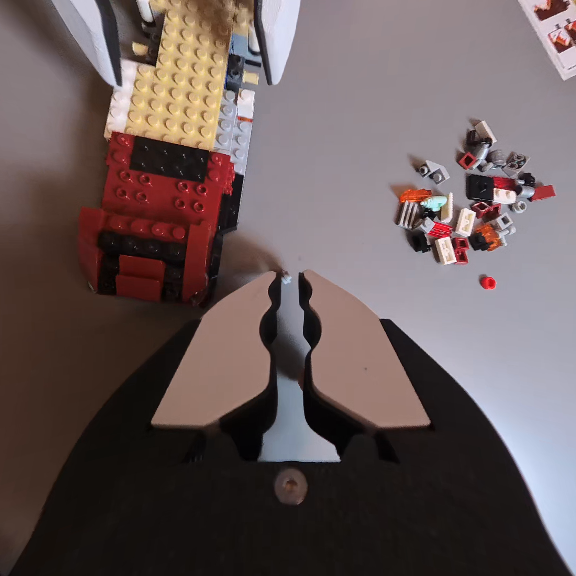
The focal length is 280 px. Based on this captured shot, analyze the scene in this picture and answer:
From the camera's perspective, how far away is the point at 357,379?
74 millimetres

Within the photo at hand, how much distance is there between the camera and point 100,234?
0.107 metres

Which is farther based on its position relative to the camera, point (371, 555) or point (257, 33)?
point (257, 33)

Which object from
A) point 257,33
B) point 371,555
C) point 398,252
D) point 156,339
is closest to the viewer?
point 371,555

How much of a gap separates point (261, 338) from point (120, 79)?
132mm

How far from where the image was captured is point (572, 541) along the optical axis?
16.5cm

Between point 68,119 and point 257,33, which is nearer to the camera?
point 257,33

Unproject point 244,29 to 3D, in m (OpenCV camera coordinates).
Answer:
(-0.022, -0.134, 0.147)

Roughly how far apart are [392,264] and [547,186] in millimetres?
123

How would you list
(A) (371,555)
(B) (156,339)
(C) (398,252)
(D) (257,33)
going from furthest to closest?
(C) (398,252) > (B) (156,339) > (D) (257,33) > (A) (371,555)

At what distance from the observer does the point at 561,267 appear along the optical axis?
184mm

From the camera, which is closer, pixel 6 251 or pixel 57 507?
pixel 57 507

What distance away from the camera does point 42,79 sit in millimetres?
147

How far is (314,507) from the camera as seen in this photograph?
46 mm

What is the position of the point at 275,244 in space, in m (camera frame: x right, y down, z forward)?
(-0.006, -0.024, 0.157)

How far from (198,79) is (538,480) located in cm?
29.7

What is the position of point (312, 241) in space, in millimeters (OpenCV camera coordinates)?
(15, -27, 160)

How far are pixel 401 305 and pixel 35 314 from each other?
7.55 inches

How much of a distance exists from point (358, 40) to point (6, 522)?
0.318 m

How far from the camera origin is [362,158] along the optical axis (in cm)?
17.0

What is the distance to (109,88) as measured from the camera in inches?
5.98

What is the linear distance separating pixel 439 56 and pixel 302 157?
4.85 inches

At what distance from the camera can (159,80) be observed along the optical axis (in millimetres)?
136
